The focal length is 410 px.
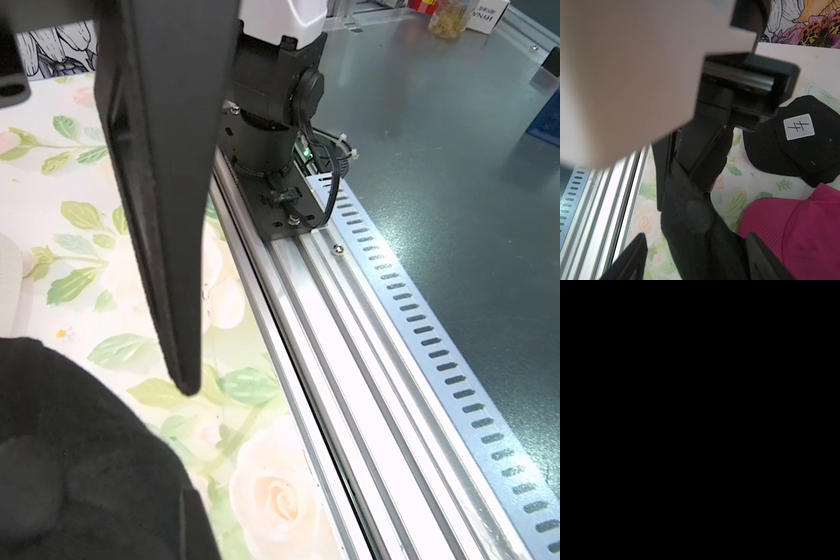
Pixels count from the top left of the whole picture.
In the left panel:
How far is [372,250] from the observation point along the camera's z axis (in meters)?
0.433

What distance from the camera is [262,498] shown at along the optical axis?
0.294 meters

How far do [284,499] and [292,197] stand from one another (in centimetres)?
26.1

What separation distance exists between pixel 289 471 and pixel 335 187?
0.723ft

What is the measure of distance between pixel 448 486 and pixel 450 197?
10.97 inches

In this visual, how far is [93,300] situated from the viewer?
1.123 feet

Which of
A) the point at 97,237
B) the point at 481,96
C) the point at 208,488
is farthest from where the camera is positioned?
the point at 481,96

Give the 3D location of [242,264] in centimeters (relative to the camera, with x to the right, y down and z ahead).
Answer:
(-4.0, -1.4, 39.9)

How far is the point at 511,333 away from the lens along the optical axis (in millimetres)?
410

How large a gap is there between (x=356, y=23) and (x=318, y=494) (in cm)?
63.3

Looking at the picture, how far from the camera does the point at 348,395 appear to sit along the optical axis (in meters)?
0.349

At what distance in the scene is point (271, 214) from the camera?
1.382ft

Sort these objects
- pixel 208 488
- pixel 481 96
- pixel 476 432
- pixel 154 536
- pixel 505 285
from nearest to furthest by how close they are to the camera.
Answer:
pixel 154 536, pixel 208 488, pixel 476 432, pixel 505 285, pixel 481 96

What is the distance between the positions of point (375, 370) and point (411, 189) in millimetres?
211

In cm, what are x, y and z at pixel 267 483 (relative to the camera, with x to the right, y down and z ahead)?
(-1.2, 13.5, 29.9)

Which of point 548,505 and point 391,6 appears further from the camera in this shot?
point 391,6

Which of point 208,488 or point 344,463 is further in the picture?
point 344,463

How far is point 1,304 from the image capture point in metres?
0.302

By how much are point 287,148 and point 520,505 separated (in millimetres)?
323

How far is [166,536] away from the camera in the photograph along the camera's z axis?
7.6 cm

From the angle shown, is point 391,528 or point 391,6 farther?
point 391,6

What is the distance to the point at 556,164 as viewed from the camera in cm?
55.0

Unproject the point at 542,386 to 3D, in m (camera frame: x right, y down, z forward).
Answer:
(0.198, 0.079, 0.388)
